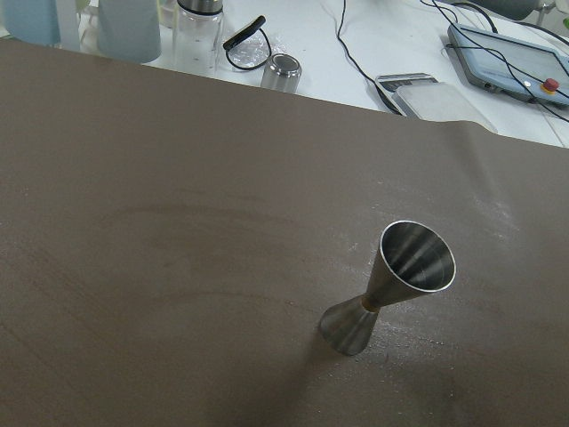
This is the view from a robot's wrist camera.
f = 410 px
Q: Compare the depth of the spot at pixel (x=380, y=350) and the spot at pixel (x=116, y=119); which is closer to the camera?
A: the spot at pixel (x=380, y=350)
Q: Compare the depth of the spot at pixel (x=120, y=218) and the spot at pixel (x=91, y=46); which is closer to the camera?
A: the spot at pixel (x=120, y=218)
Q: Compare the depth of the spot at pixel (x=28, y=394) and the spot at pixel (x=336, y=266); which is closer to the camera?
A: the spot at pixel (x=28, y=394)
Q: Estimate the distance between the camera and the spot at pixel (x=81, y=92). Use cm.
A: approx. 41.3 centimetres
Q: What is the direct line distance between the spot at pixel (x=120, y=218) and the spot at pixel (x=81, y=92)? Use cm.
A: approx. 16.2 centimetres
